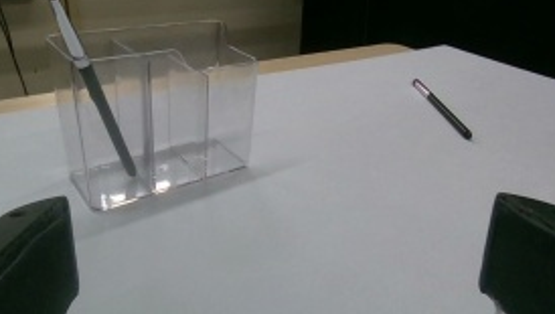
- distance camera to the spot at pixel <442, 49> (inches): 28
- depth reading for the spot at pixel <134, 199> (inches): 11
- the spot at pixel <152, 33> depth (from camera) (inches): 12
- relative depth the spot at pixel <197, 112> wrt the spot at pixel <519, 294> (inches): 8
